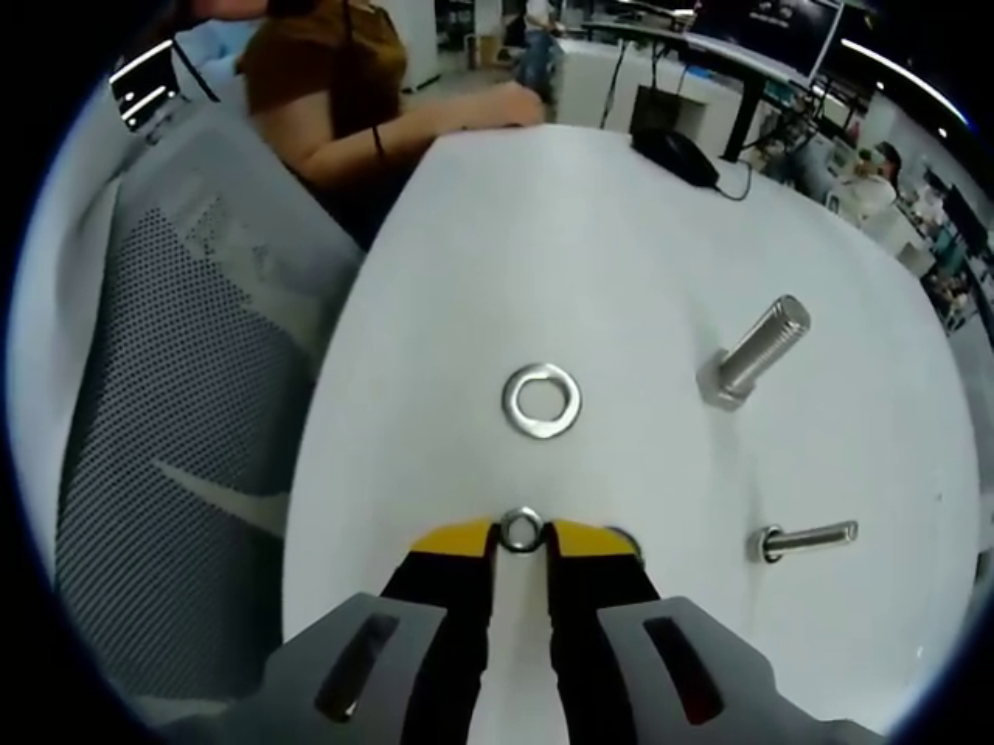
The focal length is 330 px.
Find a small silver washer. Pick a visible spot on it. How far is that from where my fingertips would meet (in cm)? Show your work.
Where the fingertips would meet: at (519, 528), depth ≈ 12.5 cm
Small silver washer: at (536, 427), depth ≈ 14.3 cm
Forward = object depth − fingertip depth = 14.3 − 12.5 = 1.8 cm
Right of the fingertips ≈ 0.8 cm
Down from the fingertips ≈ -4.0 cm
Distance = √(forward² + right² + down²) = √(1.8² + 0.8² + (-4.0)²) = 4.5 cm
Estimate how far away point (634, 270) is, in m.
0.191
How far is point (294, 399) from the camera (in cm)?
17.8
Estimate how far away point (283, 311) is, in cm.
16.8
